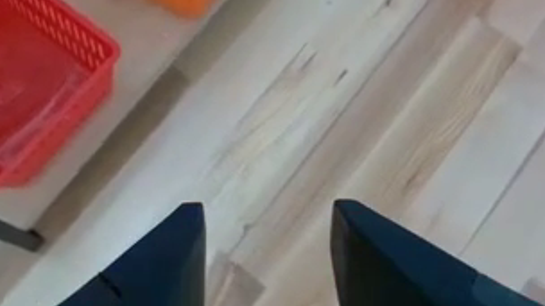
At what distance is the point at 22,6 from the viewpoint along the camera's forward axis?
37.2cm

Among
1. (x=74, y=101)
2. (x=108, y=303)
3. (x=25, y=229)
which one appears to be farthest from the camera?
(x=25, y=229)

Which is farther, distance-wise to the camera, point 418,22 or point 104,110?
point 418,22

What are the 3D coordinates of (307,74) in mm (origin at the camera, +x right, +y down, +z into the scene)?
(25, -60, 442)

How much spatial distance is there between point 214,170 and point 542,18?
281 mm

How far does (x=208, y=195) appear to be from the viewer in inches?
16.18

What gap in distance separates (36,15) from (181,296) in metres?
0.342

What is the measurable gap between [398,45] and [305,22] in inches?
2.89

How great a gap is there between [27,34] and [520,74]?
0.361 metres

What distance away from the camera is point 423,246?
88mm

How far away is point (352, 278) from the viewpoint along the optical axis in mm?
96

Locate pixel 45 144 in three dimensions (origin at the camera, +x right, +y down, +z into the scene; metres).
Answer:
(-0.132, -0.005, 0.325)

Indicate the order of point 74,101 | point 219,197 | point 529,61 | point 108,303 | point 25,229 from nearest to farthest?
point 108,303 → point 74,101 → point 25,229 → point 219,197 → point 529,61

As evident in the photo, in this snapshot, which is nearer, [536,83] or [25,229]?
[25,229]

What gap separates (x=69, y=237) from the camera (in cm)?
39.6

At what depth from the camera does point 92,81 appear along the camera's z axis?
32.8cm

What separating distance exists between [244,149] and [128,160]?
0.279 ft

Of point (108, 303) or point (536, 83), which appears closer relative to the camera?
point (108, 303)

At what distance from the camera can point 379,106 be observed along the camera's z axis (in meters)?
0.438

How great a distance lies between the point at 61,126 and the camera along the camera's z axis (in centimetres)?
33.0

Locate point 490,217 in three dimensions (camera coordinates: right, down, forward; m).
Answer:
(0.148, 0.044, 0.418)

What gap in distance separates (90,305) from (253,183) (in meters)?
0.350

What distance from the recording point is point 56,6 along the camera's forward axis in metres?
0.333
